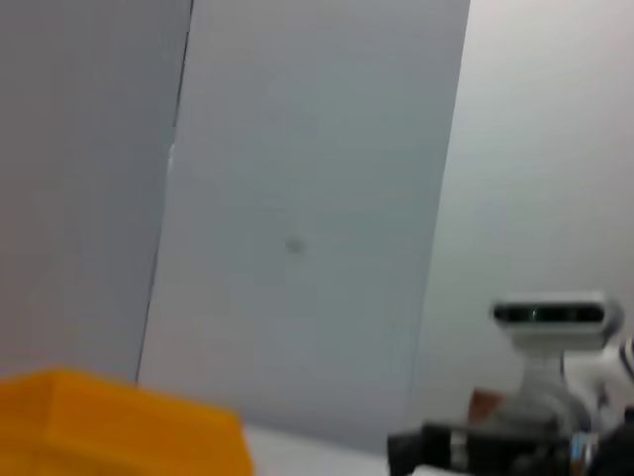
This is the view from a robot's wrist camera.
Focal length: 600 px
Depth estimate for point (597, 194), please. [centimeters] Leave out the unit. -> 230.8
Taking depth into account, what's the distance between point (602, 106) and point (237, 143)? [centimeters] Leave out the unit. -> 188.3
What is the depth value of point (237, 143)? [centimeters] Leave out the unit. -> 88.6
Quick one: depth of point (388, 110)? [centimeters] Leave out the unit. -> 87.5
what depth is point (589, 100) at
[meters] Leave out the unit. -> 2.290
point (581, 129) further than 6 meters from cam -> No.
